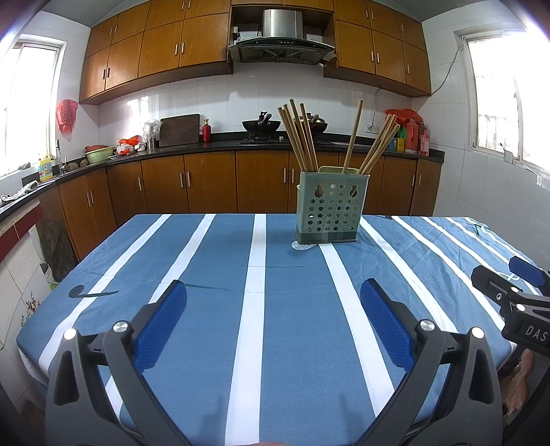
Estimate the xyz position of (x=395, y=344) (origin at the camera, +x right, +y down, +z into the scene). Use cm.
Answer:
(5.0, 5.0, 6.6)

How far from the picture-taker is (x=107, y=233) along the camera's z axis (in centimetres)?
134.5

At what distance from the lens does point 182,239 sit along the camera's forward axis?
401 mm

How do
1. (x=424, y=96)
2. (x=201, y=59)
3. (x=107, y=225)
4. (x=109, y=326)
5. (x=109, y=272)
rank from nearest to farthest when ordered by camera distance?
(x=109, y=326), (x=109, y=272), (x=201, y=59), (x=107, y=225), (x=424, y=96)

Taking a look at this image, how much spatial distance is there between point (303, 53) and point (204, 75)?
3.007 feet

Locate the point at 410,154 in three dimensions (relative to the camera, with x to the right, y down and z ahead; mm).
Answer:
(1160, -598, 1463)

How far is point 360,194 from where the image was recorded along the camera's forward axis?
36.8 centimetres

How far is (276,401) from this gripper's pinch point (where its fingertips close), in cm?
12.1

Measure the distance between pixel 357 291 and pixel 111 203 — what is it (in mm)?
1894

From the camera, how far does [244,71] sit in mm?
1572

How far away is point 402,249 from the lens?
377mm

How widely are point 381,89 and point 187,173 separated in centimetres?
207.3

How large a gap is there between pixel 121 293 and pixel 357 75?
2120 millimetres

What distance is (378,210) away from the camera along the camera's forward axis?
1.630m

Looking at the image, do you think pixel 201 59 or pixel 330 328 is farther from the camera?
pixel 201 59

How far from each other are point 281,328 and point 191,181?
1400 millimetres

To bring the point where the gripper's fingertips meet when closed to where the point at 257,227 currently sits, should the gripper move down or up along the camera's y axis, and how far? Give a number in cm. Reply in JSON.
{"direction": "up", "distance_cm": 2.7}

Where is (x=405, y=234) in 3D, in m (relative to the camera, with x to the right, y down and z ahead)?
(0.316, 0.025, 0.440)

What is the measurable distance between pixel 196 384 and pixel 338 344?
5.96 inches

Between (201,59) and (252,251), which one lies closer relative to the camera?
(252,251)

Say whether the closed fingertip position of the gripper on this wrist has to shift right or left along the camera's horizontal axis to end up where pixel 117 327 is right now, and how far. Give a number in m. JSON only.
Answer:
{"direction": "left", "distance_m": 0.061}

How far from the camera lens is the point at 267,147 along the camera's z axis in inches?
53.89

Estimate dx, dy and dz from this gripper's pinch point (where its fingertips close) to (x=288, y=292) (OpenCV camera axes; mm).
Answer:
(19, 59, 146)

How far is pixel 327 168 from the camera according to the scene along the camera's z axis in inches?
15.76

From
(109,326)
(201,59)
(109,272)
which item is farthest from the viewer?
(201,59)

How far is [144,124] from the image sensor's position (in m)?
1.555

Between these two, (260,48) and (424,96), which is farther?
(424,96)
